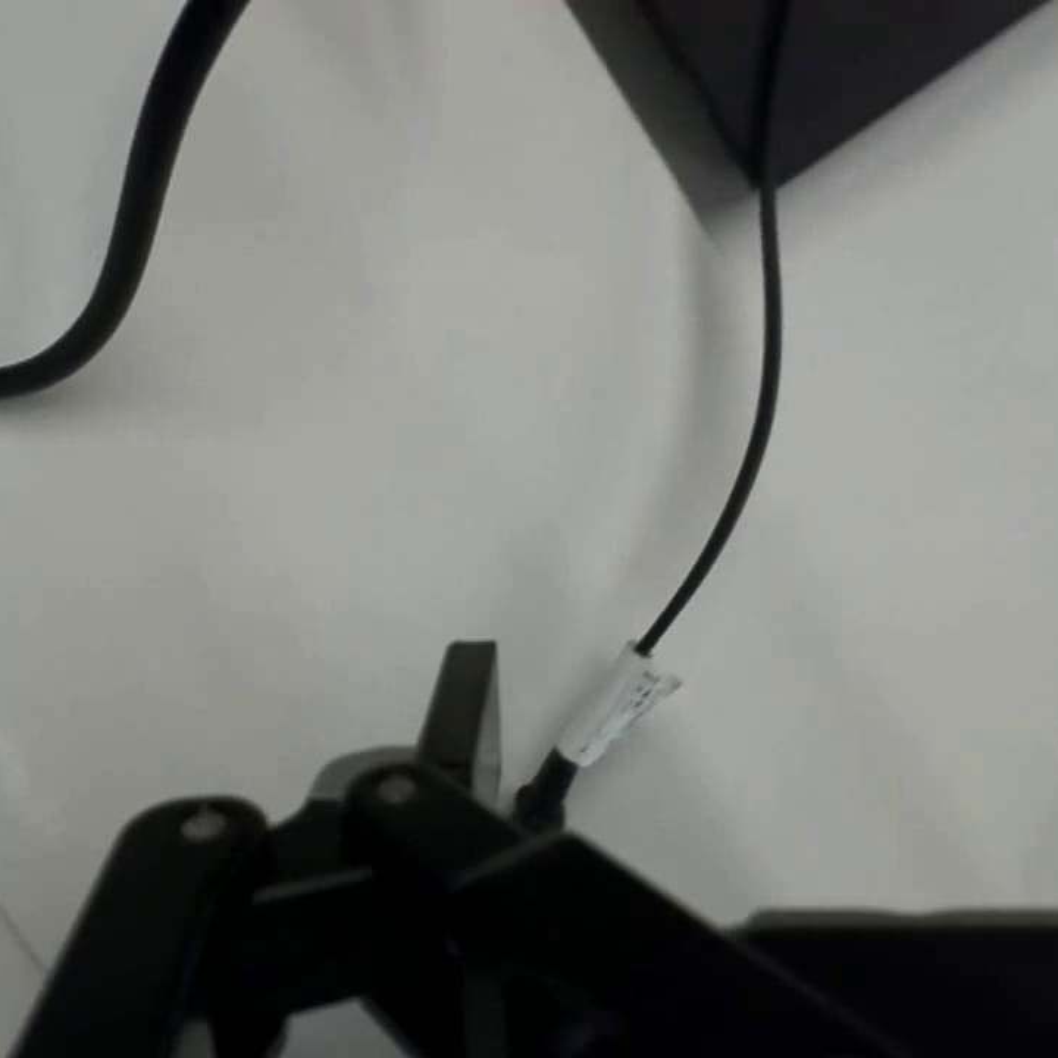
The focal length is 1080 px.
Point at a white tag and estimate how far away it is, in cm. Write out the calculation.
Pixel: (638, 688)
Opposite edges: (577, 763), (653, 664)
Size in the image = sqrt((653 - 577)**2 + (763 - 664)**2) = 125 px
Physical size ~ 3.5 cm
Depth = focal length * physical size / size in the image = 1080 * 3.5 / 125 = 30.2 cm
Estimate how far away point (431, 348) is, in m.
0.279
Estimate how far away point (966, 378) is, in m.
0.263
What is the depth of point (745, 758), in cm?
28.9
